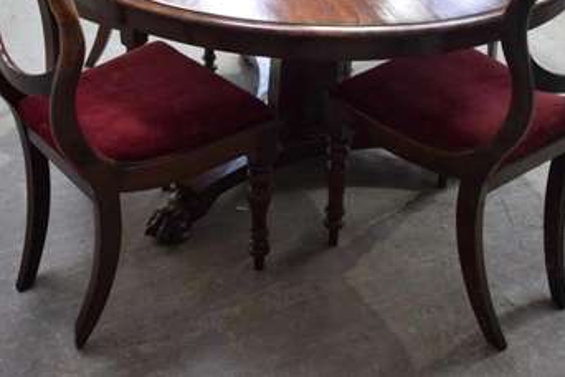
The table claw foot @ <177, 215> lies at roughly 2.72 meters from the camera.
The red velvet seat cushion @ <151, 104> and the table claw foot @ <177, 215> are 0.43 meters apart.
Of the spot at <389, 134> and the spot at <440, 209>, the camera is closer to the spot at <389, 134>.
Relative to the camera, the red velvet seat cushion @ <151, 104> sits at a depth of 2.39 meters.
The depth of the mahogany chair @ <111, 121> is 2.32 meters.
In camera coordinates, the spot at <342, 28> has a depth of 2.09 meters.
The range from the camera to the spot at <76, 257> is 2.68 meters.
